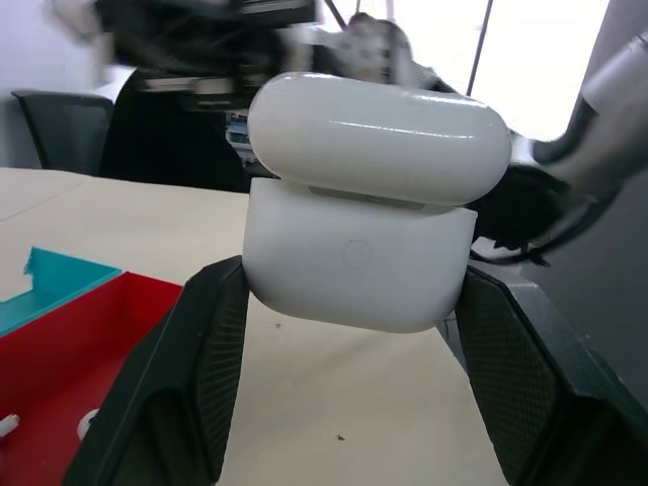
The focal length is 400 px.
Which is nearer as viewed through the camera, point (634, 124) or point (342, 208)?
point (342, 208)

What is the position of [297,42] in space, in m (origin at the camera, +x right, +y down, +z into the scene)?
(-0.013, -0.101, 0.196)

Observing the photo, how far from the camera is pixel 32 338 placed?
0.699 feet

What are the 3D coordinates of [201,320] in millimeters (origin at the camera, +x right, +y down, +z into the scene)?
(-21, 13, 68)

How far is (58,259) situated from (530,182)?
13.57 inches

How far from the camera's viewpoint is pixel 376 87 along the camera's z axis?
7.8 cm

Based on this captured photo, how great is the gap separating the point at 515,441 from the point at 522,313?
2.2 centimetres

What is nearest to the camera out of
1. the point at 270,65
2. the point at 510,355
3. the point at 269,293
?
the point at 510,355

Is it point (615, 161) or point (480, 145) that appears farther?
point (615, 161)

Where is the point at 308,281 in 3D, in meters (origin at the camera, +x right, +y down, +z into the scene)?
(-0.003, 0.008, 0.087)

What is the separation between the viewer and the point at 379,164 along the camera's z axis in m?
0.077

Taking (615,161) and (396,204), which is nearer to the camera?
(396,204)

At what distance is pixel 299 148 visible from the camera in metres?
0.077

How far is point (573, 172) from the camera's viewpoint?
26.6cm

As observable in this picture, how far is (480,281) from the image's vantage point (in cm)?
8.4

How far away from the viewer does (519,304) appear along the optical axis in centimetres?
7.0

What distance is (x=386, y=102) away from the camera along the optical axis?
0.248ft

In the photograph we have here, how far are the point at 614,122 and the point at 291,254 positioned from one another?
262 mm

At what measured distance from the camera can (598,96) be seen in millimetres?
256

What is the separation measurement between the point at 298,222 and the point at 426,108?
0.112 feet

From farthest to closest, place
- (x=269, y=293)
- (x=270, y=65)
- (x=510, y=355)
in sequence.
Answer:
1. (x=270, y=65)
2. (x=269, y=293)
3. (x=510, y=355)
